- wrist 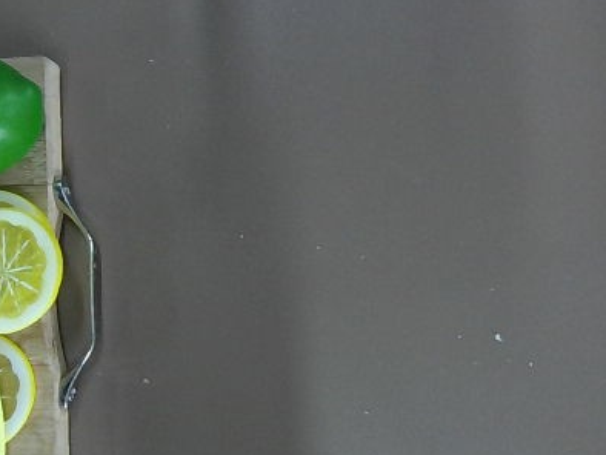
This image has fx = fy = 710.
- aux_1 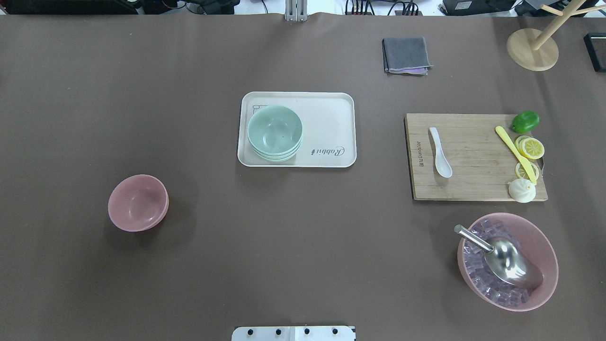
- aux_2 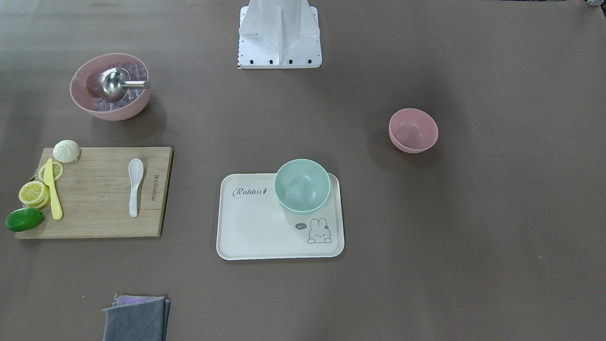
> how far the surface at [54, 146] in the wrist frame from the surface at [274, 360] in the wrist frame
0.156 m
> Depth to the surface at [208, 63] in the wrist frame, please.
0.365 m
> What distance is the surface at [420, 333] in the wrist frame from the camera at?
0.351 m
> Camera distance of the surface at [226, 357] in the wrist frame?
0.358 m
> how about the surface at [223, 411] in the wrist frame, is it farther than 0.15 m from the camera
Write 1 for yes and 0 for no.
1
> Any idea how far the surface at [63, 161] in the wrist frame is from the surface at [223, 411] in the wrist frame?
0.153 m
